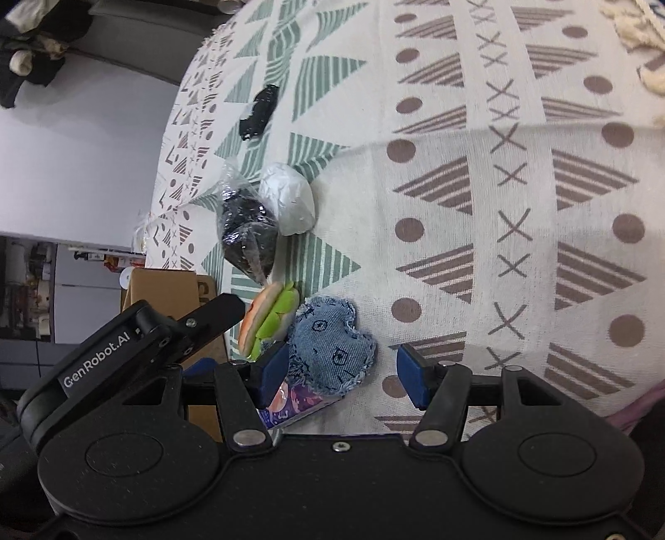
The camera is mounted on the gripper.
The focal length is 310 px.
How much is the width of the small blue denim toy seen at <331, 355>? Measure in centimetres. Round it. 5 centimetres
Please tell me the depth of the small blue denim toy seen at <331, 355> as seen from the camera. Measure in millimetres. 170 millimetres
